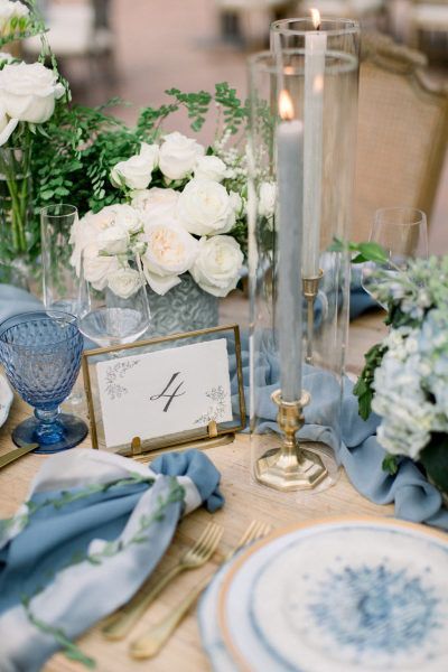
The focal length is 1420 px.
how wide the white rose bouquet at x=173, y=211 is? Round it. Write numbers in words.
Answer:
twenty-four centimetres
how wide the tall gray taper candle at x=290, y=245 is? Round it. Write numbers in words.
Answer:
two centimetres
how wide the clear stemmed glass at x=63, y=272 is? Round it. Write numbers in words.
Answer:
four centimetres
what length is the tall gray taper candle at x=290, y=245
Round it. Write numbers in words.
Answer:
twenty-seven centimetres
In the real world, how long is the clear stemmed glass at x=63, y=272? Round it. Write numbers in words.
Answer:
twenty-two centimetres
